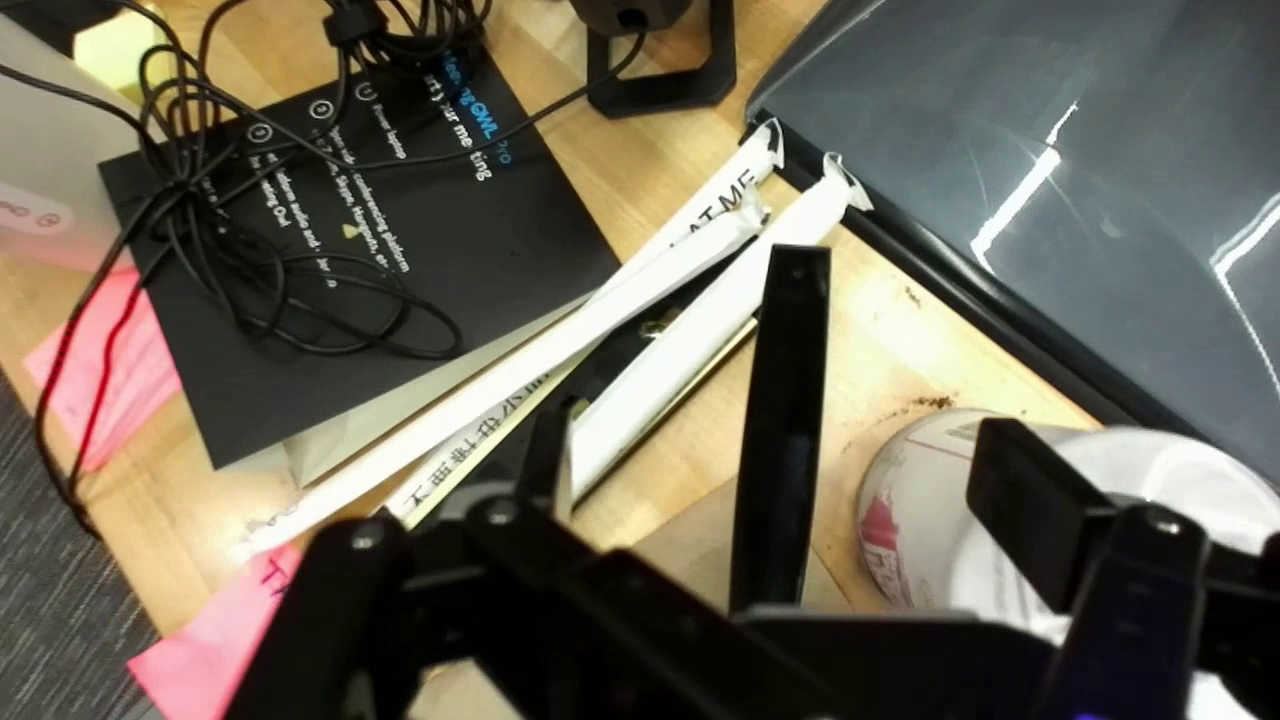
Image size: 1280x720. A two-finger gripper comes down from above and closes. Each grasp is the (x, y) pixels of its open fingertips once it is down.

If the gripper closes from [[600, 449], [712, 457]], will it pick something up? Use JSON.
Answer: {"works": false, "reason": "misses"}

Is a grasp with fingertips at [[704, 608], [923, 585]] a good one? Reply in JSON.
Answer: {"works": false, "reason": "off_balance"}

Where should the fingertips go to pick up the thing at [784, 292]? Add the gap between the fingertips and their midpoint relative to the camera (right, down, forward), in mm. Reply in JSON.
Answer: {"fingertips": [[716, 419], [859, 437]], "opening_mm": 43, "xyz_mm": [44, 21, 224]}

